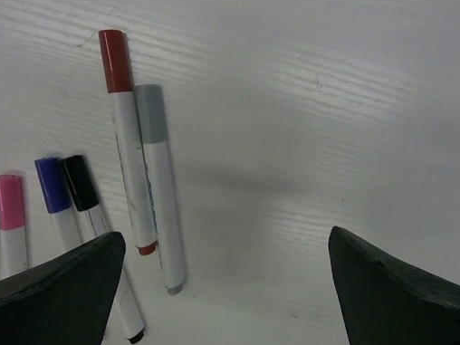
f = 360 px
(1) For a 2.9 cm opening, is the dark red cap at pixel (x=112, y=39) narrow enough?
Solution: Yep
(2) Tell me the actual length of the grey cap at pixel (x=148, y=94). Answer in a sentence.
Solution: The actual length of the grey cap at pixel (x=148, y=94) is close to 3 cm.
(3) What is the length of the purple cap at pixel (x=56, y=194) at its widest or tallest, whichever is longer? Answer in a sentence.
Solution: End to end, the purple cap at pixel (x=56, y=194) spans about 3 cm.
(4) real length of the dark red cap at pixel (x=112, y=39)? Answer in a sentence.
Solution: Lengthwise, the dark red cap at pixel (x=112, y=39) comes in at around 3 cm.
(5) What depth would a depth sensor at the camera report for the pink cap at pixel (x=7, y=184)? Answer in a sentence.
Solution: The z-distance from the camera to the pink cap at pixel (x=7, y=184) is 20 cm.
